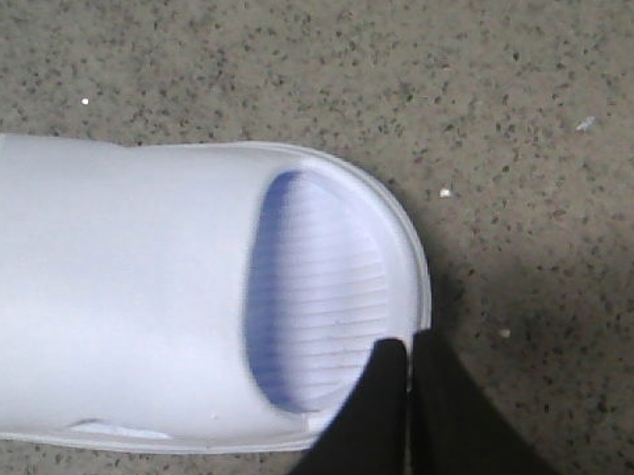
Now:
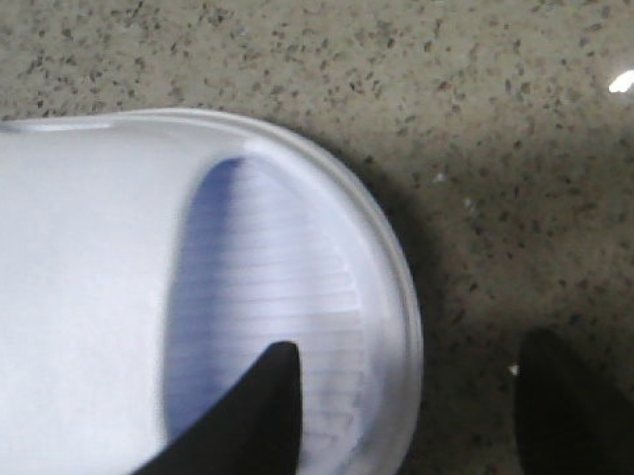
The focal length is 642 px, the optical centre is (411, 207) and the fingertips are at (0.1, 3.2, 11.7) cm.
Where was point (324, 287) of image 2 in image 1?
[357, 263]
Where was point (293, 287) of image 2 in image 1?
[334, 265]
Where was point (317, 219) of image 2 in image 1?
[353, 213]
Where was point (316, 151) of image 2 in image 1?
[354, 169]
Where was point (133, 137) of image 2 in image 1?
[221, 155]
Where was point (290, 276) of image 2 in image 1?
[331, 257]
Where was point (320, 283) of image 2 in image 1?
[353, 260]
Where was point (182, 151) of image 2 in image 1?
[257, 164]
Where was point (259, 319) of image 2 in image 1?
[307, 289]
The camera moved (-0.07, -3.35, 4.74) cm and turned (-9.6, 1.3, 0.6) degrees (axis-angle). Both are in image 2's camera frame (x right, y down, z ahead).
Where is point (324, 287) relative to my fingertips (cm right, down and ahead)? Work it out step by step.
Same point in image 1: (357, 263)
Lens distortion: small
Without the rotation = (357, 263) rotated by (9.6, -1.3, -0.6) degrees = (342, 156)
Parallax in y = 156 - 287 = -131 px
Pixels from centre = 156 - 207 = -51 px
Depth = (focal length * move down - pixels from centre * move ahead) / parallax = (642 * (-3.35) - (-51) * 4.74) / (-131) = (-2150.7 - (-241.74)) / (-131) = -1908.96 / (-131) = 14.6 cm
Right of the camera = (x - centre x) * depth / focal length = (324 - 411) * 14.6 / 642 = -2.0 cm
Down from the camera = (y - centre y) * depth / focal length = (287 - 207) * 14.6 / 642 = 1.8 cm
From the fingertips = (right, down, depth) - fingertips = (-2.0, 1.8, 14.6) - (0.1, 3.2, 11.7) = (-2.1, -1.4, 2.9) cm
Between the fingers? no
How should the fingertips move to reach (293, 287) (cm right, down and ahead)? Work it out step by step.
Same point in image 1: (334, 265)
Lens distortion: small
Without the rotation = (334, 265) rotated by (9.6, -1.3, -0.6) degrees = (319, 158)
Parallax in y = 158 - 287 = -129 px
Pixels from centre = 158 - 207 = -49 px
Depth = (focal length * move down - pixels from centre * move ahead) / parallax = (642 * (-3.35) - (-49) * 4.74) / (-129) = (-2150.7 - (-232.26)) / (-129) = -1918.44 / (-129) = 14.9 cm
Right of the camera = (x - centre x) * depth / focal length = (293 - 411) * 14.9 / 642 = -2.7 cm
Down from the camera = (y - centre y) * depth / focal length = (287 - 207) * 14.9 / 642 = 1.9 cm
From the fingertips = (right, down, depth) - fingertips = (-2.7, 1.9, 14.9) - (0.1, 3.2, 11.7) = (-2.8, -1.3, 3.2) cm
Between the fingers? no
